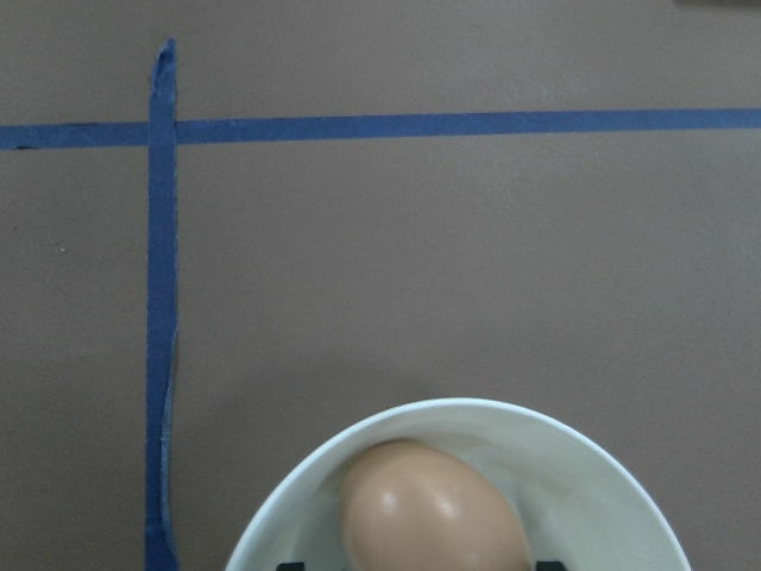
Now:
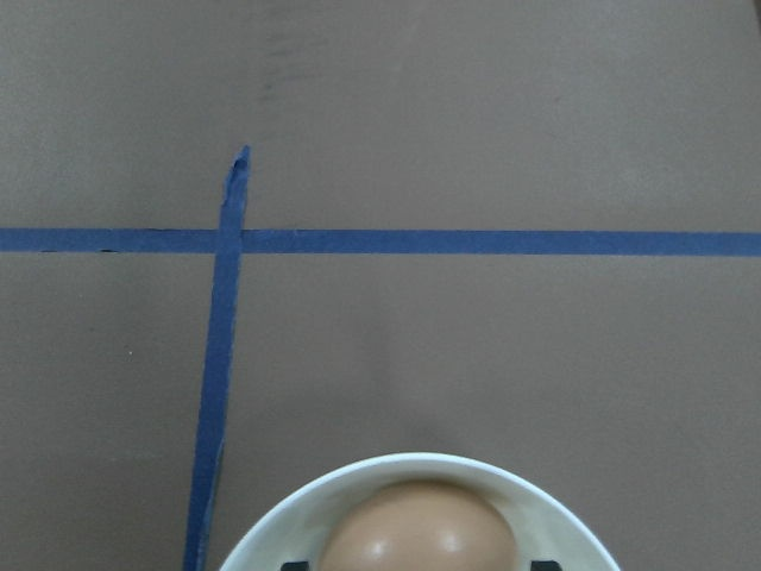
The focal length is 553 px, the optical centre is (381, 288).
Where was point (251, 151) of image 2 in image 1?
[176, 44]
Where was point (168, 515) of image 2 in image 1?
[122, 410]
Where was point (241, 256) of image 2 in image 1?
[177, 147]
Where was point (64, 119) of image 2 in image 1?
out of view
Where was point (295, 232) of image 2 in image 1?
[232, 122]
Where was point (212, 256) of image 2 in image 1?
[144, 148]
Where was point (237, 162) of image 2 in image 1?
[162, 55]
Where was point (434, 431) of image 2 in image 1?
[393, 302]
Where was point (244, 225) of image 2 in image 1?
[176, 116]
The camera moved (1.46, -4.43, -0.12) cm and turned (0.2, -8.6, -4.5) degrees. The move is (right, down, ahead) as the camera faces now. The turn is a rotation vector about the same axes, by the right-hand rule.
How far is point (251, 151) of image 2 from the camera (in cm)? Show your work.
In image 1: (176, 44)
Lens distortion: small
With the camera's turn undone = (176, 44) rotated by (-0.2, 8.6, 4.5) degrees = (285, 44)
Shift in y = 44 - 151 = -107 px
Pixels from centre = 44 - 288 = -244 px
Depth = (focal length · move down - pixels from centre · move ahead) / shift = (553 · (-4.43) - (-244) · (-0.12)) / (-107) = (-2449.79 - 29.28) / (-107) = -2479.07 / (-107) = 23.2 cm
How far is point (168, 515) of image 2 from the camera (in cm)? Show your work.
In image 1: (122, 410)
Lens distortion: small
With the camera's turn undone = (122, 410) rotated by (-0.2, 8.6, 4.5) degrees = (209, 389)
Shift in y = 389 - 515 = -126 px
Pixels from centre = 389 - 288 = 101 px
Depth = (focal length · move down - pixels from centre · move ahead) / shift = (553 · (-4.43) - 101 · (-0.12)) / (-126) = (-2449.79 - (-12.12)) / (-126) = -2437.67 / (-126) = 19.3 cm
